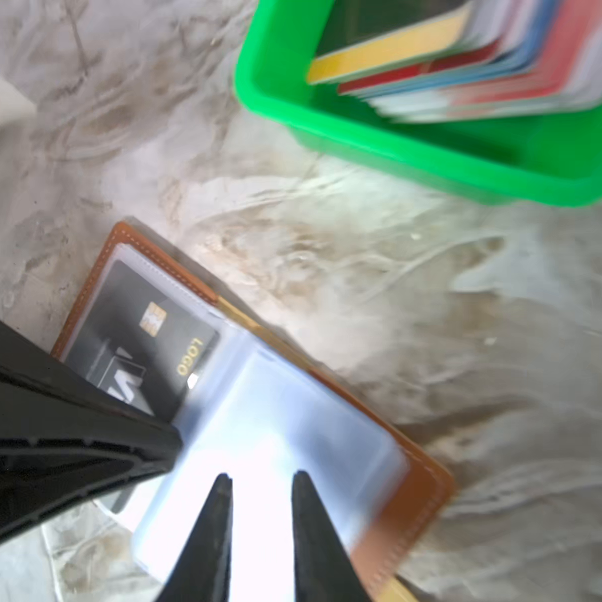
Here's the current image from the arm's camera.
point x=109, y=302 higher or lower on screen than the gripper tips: higher
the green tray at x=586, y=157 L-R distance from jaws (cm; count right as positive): 7
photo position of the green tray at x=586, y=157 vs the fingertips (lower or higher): higher
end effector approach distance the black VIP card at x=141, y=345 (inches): 2
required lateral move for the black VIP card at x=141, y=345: left
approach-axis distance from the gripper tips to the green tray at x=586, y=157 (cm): 2
